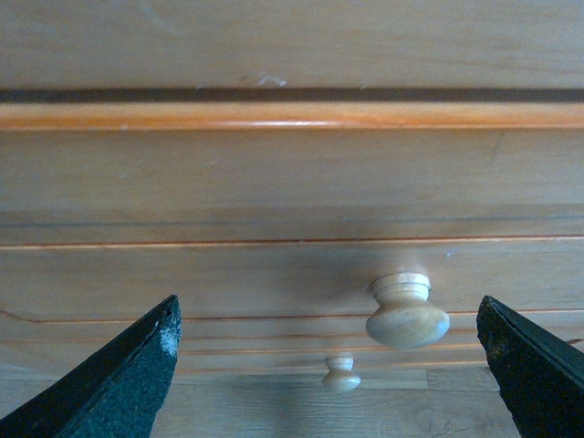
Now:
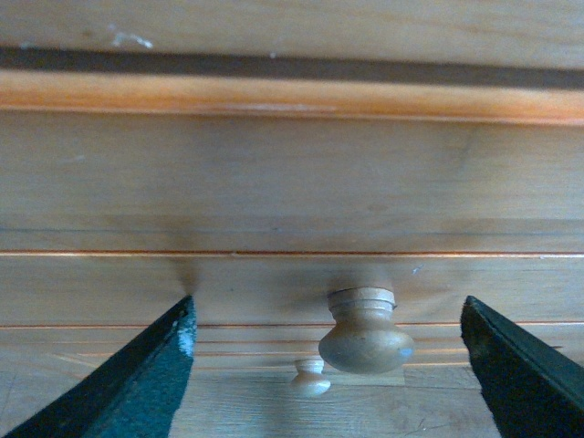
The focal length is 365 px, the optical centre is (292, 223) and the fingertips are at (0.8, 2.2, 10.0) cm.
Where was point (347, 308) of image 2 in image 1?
[390, 291]
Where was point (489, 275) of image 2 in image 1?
[512, 257]
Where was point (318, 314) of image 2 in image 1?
[358, 302]
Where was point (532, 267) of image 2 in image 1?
[549, 249]
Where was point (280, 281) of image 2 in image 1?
[333, 268]
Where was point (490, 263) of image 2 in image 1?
[513, 246]
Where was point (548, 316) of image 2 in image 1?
[567, 300]
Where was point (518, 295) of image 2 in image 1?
[538, 278]
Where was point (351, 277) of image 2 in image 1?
[394, 263]
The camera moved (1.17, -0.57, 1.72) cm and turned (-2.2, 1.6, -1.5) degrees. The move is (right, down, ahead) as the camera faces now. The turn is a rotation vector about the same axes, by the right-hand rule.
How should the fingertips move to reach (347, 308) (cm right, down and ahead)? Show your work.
Same point in image 1: (390, 291)
Lens distortion: small
With the camera's turn undone = (390, 291) rotated by (2.2, -1.6, 1.5) degrees = (377, 279)
Parallax in x = 377 - 347 = 30 px
Pixels from centre = 377 - 292 = 85 px
Depth = (focal length × move right - pixels from centre × move ahead) / parallax = (365 × 1.17 - 85 × 1.72) / 30 = (427.05 - 146.2) / 30 = 280.85 / 30 = 9.4 cm
Right of the camera = (x - centre x) × depth / focal length = (347 - 292) × 9.4 / 365 = 1.4 cm
Down from the camera = (y - centre y) × depth / focal length = (308 - 223) × 9.4 / 365 = 2.2 cm
Offset = (right, down, depth) - fingertips = (1.4, 2.2, 9.4) - (0.8, 2.2, 10.0) = (0.6, 0.0, -0.6) cm
Between the fingers? yes
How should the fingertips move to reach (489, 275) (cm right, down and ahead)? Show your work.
Same point in image 1: (512, 257)
Lens distortion: small
With the camera's turn undone = (512, 257) rotated by (2.2, -1.6, 1.5) degrees = (497, 248)
Parallax in y = 248 - 275 = -27 px
Pixels from centre = 248 - 223 = 25 px
Depth = (focal length × move down - pixels from centre × move ahead) / parallax = (365 × (-0.57) - 25 × 1.72) / (-27) = (-208.05 - 43) / (-27) = -251.05 / (-27) = 9.3 cm
Right of the camera = (x - centre x) × depth / focal length = (489 - 292) × 9.3 / 365 = 5.0 cm
Down from the camera = (y - centre y) × depth / focal length = (275 - 223) × 9.3 / 365 = 1.3 cm
Offset = (right, down, depth) - fingertips = (5.0, 1.3, 9.3) - (0.8, 2.2, 10.0) = (4.2, -0.9, -0.7) cm
Between the fingers? maybe
